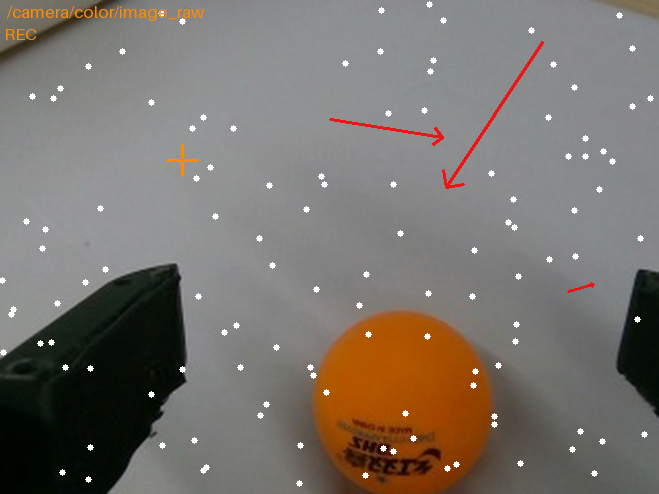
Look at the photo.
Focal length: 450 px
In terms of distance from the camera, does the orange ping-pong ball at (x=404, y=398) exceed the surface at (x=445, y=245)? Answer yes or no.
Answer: no
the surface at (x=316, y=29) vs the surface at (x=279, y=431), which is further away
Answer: the surface at (x=316, y=29)
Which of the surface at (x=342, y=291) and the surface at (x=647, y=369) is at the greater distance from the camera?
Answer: the surface at (x=342, y=291)
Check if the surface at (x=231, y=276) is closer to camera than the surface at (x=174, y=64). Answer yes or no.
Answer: yes
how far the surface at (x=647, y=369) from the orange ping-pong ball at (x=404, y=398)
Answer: 0.045 metres
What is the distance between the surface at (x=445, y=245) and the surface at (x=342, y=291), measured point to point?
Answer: 0.037 metres
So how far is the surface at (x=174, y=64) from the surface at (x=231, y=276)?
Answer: 0.128 metres
